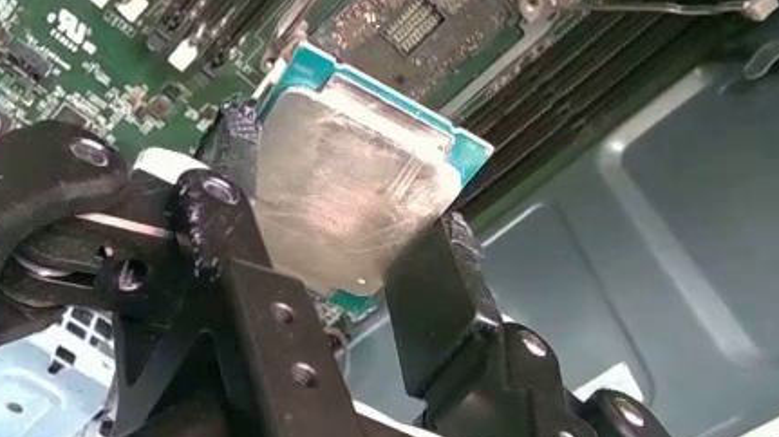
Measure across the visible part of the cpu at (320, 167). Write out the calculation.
Actual size ~ 4.0 cm
Edges: (259, 131), (424, 229)
Size in the image = sqrt((424 - 259)**2 + (229 - 131)**2) = 192 px
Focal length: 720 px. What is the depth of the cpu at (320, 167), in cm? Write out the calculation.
Depth = focal length * actual size / size in the image = 720 * 4.0 / 192 = 15.0 cm
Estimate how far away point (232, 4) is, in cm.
25.8
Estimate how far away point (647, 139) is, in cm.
27.7
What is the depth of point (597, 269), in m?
0.253
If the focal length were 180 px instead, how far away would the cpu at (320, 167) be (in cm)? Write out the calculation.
Depth = focal length * actual size / size in the image = 180 * 4.0 / 192 = 3.8 cm
